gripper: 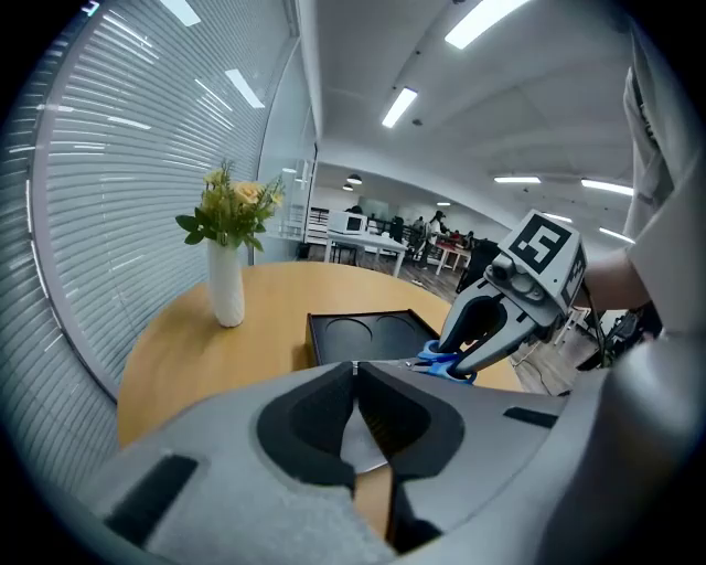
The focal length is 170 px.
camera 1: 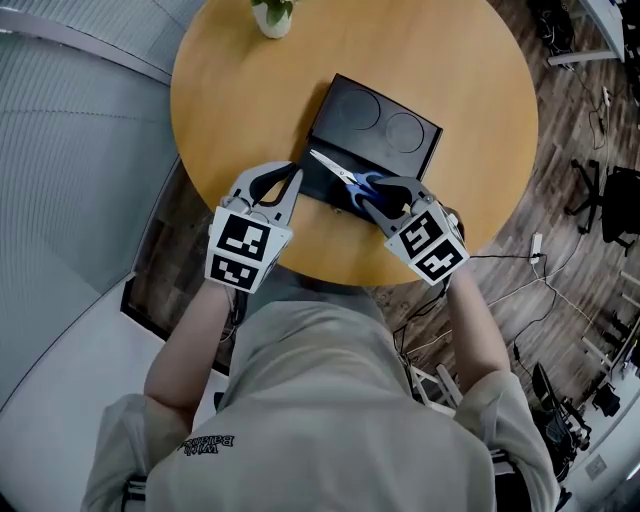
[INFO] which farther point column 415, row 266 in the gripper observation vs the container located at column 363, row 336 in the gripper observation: Point column 415, row 266 in the gripper observation
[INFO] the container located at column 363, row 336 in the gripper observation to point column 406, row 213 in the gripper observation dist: 17.8 feet
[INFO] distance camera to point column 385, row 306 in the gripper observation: 1.9 feet
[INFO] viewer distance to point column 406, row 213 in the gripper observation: 16.1 feet
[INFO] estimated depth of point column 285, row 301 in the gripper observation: 1.6 feet
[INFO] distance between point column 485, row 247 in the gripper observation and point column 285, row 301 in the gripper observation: 8.5 feet
